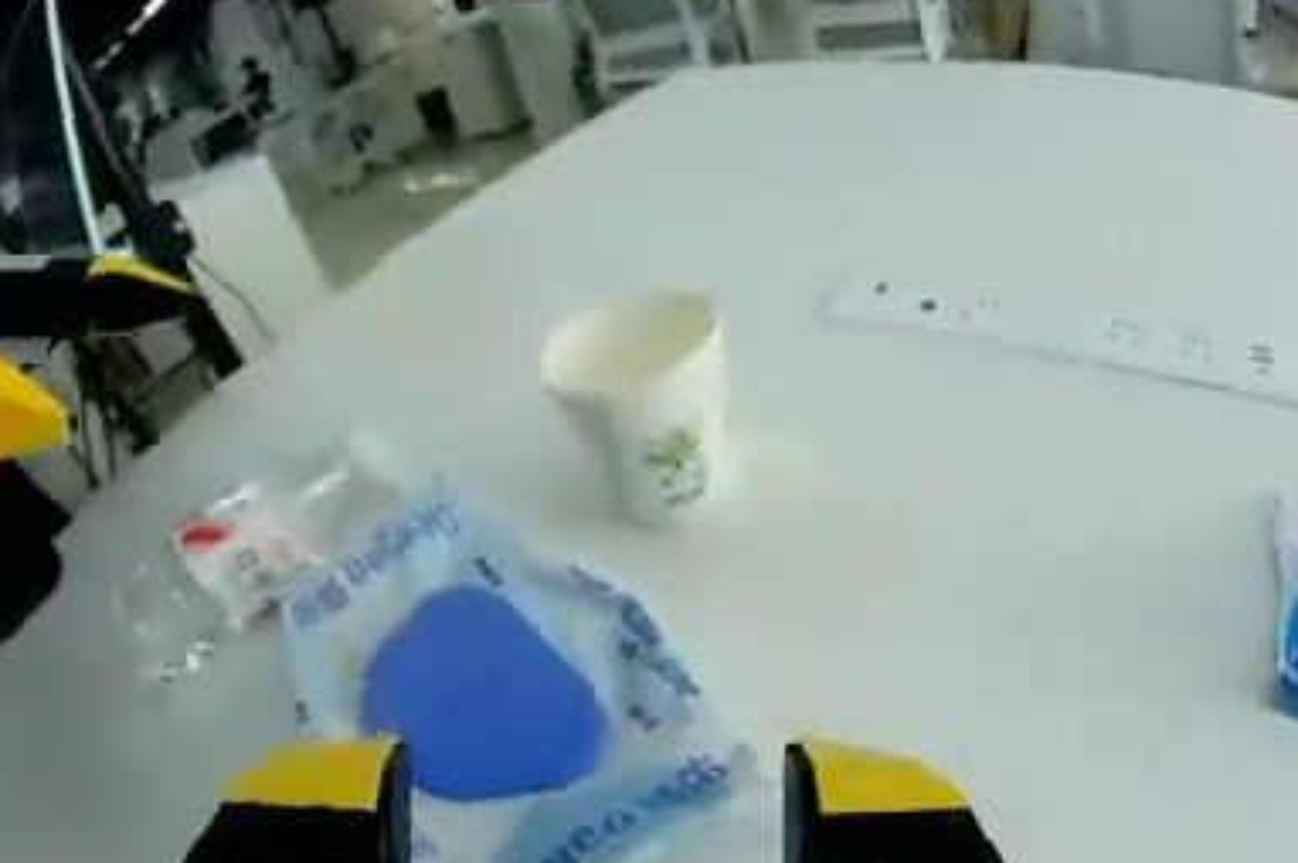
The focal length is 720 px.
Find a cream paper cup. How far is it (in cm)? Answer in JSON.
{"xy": [626, 409], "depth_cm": 25.4}
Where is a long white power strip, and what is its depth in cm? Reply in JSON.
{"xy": [868, 293], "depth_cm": 38.7}
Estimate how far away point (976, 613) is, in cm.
21.8
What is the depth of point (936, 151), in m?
0.521
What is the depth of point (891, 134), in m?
0.575
